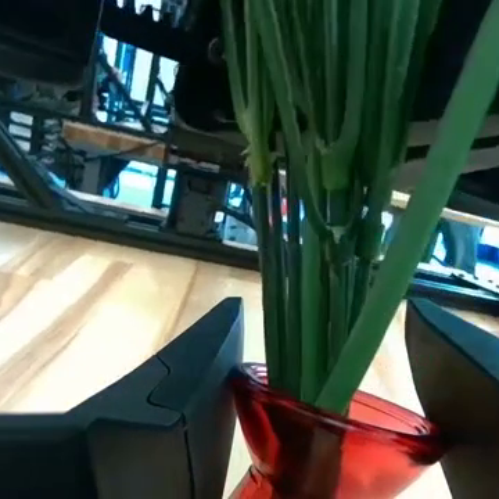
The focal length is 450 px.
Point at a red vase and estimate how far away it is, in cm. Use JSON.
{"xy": [326, 455], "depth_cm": 7.8}
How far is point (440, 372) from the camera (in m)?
0.088
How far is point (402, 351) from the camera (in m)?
0.361
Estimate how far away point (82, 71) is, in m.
0.102
